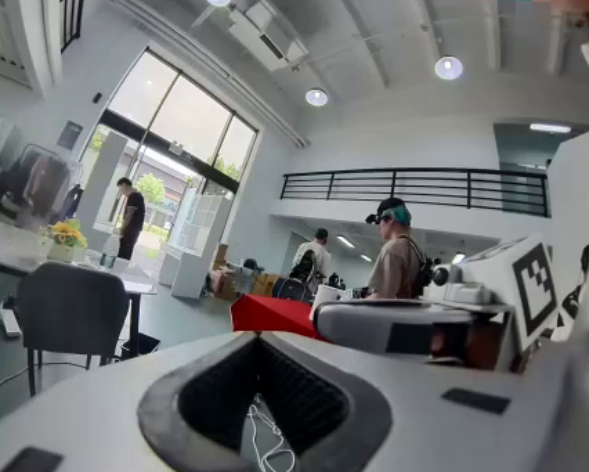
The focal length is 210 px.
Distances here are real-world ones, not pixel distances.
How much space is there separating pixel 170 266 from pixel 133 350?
115.86 inches

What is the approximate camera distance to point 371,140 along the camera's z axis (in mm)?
4779

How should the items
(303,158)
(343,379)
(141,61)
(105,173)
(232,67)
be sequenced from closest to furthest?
(343,379) → (105,173) → (141,61) → (232,67) → (303,158)

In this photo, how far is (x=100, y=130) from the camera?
2586 millimetres

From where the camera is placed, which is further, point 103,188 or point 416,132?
point 416,132

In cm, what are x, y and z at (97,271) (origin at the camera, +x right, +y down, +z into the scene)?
(-66.0, 13.5, 51.6)

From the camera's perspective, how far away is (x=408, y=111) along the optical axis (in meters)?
4.361

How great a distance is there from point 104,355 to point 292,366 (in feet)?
3.438

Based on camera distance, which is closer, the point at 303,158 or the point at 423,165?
the point at 423,165

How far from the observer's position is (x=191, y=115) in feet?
13.125

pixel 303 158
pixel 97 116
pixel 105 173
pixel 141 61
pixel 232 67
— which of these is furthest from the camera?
pixel 303 158

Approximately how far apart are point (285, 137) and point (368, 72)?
2.895m

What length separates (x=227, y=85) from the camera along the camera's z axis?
4163 millimetres

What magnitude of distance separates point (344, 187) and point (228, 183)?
2.858 metres

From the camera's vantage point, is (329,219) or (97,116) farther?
(329,219)

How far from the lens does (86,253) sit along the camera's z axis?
0.856 meters

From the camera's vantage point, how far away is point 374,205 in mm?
4306

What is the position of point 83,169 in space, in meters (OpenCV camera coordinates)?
(-3.621, -1.152, 2.403)

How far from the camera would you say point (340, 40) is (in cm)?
365.9

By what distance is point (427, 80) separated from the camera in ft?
13.393

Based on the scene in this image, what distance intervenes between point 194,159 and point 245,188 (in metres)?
1.455

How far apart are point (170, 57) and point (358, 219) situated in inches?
216.58

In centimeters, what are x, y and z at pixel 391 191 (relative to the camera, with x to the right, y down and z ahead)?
(205.9, -90.2, 425.4)
